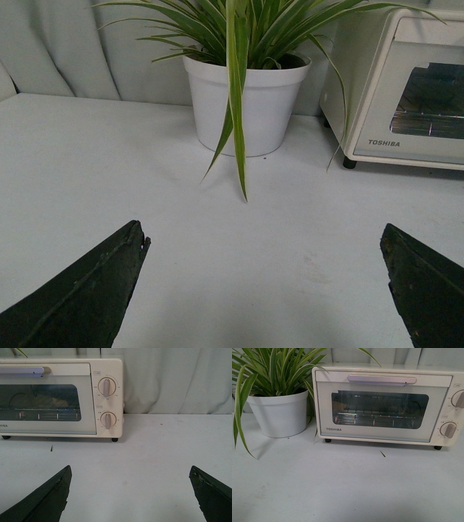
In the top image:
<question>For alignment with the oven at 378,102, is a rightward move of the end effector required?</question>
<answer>Yes.</answer>
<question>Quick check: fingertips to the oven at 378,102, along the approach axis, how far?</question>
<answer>Roughly 25.0 centimeters.</answer>
